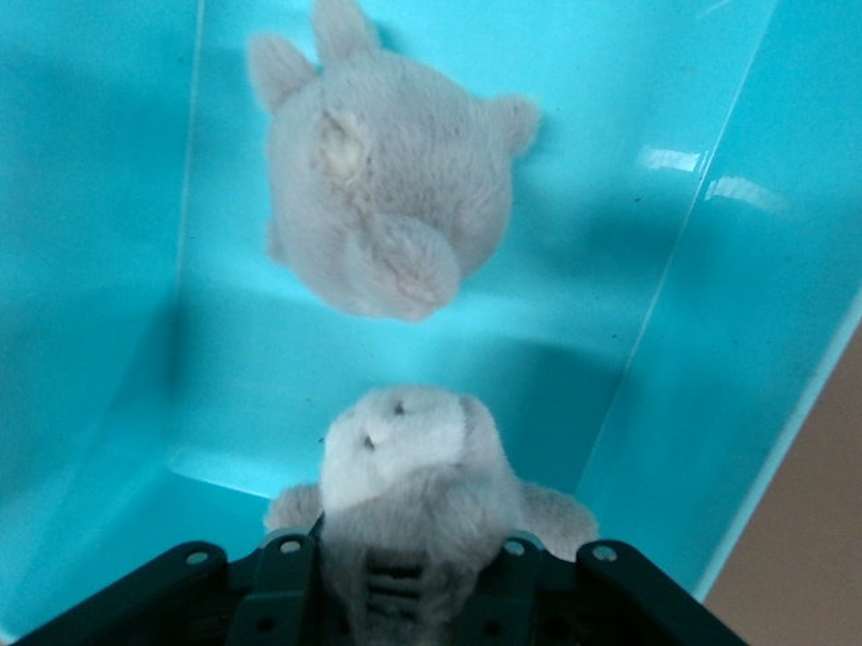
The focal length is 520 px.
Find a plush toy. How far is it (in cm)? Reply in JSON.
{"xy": [391, 162], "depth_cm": 15.6}
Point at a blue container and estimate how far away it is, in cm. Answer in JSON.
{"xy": [660, 316], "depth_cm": 23.5}
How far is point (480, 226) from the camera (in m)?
0.172
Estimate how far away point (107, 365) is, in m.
0.214
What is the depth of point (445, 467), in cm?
12.0
